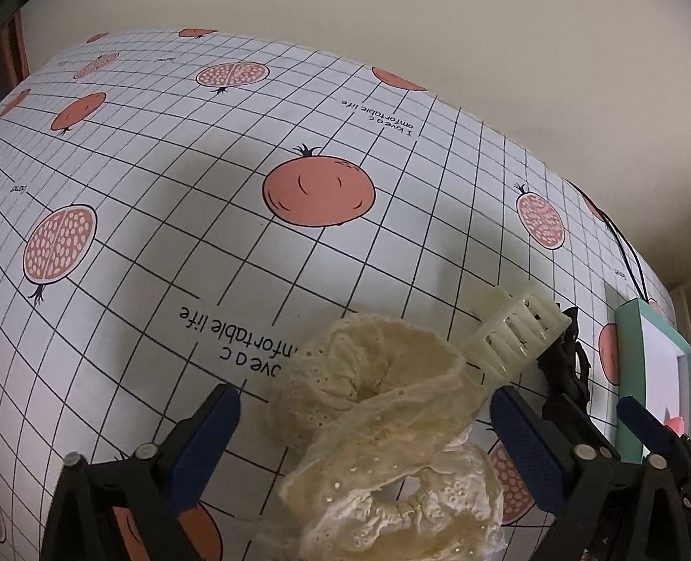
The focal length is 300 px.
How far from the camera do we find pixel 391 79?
0.274m

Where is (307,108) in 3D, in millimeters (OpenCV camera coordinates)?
(-33, -142, 220)

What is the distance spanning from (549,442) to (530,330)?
0.067 meters

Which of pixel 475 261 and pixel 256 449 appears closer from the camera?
pixel 256 449

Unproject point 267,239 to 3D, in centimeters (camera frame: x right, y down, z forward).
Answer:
(-4.3, -2.2, 16.0)

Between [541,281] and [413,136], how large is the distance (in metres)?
0.158

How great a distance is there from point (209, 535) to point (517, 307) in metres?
0.177

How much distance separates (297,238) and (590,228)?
317 mm

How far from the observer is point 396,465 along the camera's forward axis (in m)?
0.081

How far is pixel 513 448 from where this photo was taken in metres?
0.080

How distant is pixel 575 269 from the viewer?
0.218 meters

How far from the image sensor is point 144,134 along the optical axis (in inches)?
6.98

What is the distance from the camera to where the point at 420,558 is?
0.072m

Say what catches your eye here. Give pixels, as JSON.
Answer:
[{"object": "cream lace scrunchie", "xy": [388, 436]}]

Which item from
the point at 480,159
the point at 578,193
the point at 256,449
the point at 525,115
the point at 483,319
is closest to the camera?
the point at 256,449

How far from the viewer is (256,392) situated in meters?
0.126

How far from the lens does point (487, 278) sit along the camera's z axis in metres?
0.184

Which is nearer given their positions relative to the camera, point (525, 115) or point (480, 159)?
point (480, 159)
